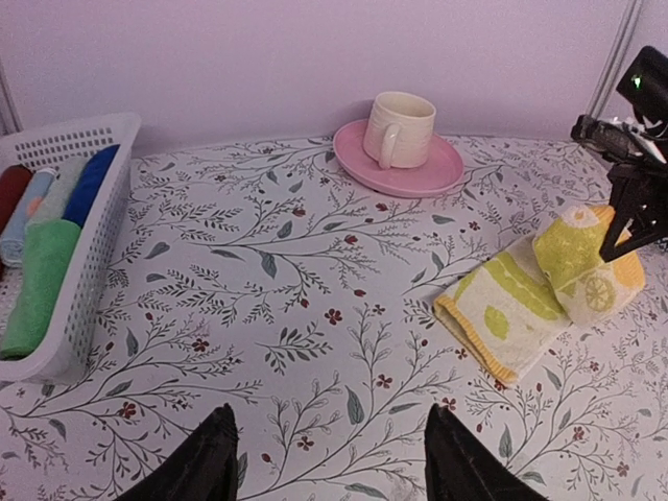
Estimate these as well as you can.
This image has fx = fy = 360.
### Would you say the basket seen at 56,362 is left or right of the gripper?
left

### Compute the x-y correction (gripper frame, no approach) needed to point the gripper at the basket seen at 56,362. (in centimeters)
left by 19.0 / down by 6.7

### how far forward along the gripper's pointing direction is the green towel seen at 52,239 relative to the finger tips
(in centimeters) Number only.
17.4

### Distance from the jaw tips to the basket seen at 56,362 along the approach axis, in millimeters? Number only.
71

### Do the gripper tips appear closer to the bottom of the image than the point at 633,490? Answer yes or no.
No

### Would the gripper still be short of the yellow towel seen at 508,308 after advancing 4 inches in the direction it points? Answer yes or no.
Yes

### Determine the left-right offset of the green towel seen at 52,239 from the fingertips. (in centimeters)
left by 25.7

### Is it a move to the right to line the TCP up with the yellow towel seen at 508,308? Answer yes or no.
Yes

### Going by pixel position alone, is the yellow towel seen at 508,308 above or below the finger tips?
Above

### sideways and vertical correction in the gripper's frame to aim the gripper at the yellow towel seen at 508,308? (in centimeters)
right by 19.2 / down by 12.5

